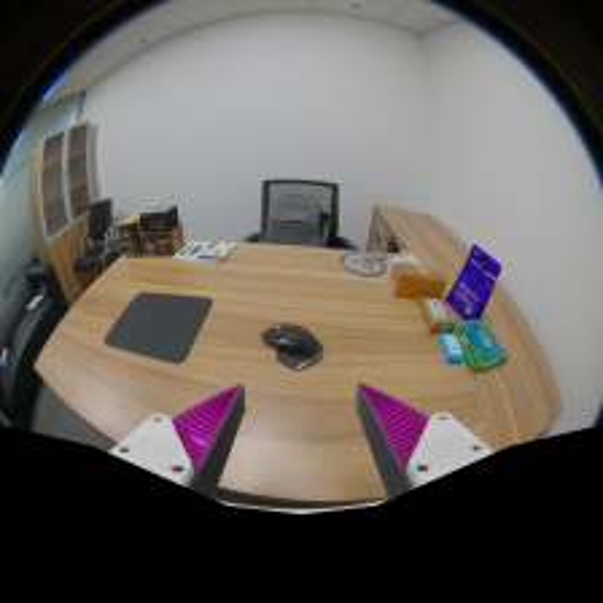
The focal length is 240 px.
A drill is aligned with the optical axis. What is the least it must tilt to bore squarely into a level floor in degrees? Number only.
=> 51
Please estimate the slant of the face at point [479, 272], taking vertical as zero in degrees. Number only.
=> 11
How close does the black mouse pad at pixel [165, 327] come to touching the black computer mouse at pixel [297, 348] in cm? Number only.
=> 14.9
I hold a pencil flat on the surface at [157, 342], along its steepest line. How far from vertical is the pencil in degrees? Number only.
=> 90
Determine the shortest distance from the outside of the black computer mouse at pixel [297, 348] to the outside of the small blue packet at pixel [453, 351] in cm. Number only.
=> 28.1
